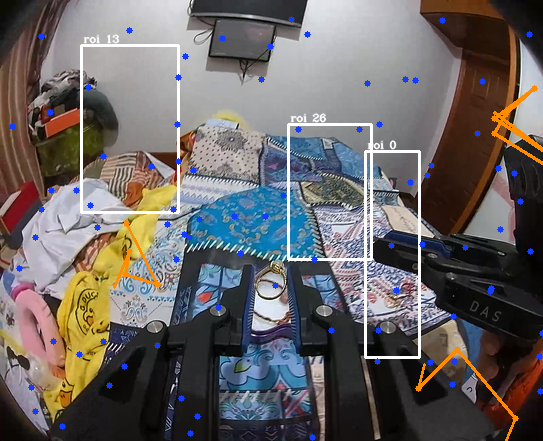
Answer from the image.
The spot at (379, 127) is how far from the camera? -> ~154 cm
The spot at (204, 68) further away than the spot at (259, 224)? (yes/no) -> yes
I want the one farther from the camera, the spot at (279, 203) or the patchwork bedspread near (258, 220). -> the spot at (279, 203)
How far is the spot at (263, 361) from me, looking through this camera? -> ~18 cm
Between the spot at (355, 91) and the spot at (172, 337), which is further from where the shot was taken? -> the spot at (355, 91)
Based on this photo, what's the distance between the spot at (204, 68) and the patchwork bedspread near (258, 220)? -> ~133 cm
